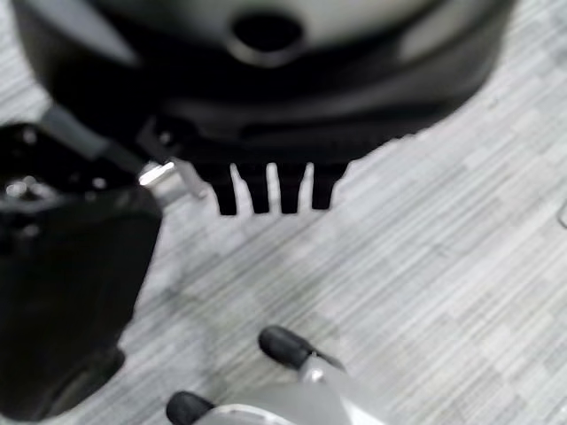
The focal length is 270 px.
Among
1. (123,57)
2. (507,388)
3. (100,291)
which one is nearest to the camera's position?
(123,57)

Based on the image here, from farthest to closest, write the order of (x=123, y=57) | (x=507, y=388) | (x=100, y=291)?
1. (x=507, y=388)
2. (x=100, y=291)
3. (x=123, y=57)

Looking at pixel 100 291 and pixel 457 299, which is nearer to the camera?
pixel 100 291

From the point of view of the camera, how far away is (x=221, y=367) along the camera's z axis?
0.572 m

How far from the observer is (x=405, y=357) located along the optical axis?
1.931ft

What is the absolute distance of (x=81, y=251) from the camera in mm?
63

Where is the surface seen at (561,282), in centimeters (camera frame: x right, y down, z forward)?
(64.1, 14.0, 60.3)

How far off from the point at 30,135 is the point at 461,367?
2.499 feet

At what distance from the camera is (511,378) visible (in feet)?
1.864

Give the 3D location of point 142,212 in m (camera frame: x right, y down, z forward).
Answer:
(-0.039, -0.002, 0.074)

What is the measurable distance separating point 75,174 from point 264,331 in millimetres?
554

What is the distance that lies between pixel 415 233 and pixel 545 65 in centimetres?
62.4

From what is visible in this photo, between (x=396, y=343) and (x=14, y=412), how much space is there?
654 mm

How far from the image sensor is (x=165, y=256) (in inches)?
25.27

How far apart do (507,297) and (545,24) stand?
0.810 meters

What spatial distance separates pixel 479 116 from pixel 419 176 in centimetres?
24.4

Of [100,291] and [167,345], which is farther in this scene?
[167,345]

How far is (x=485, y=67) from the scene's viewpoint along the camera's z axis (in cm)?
6.3

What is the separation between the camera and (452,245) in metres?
0.637

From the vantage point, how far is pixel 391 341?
23.53 inches

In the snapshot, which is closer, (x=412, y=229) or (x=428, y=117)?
(x=428, y=117)

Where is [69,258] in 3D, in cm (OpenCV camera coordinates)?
(-4.8, 0.8, 6.1)

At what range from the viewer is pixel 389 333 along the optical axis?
0.601 metres
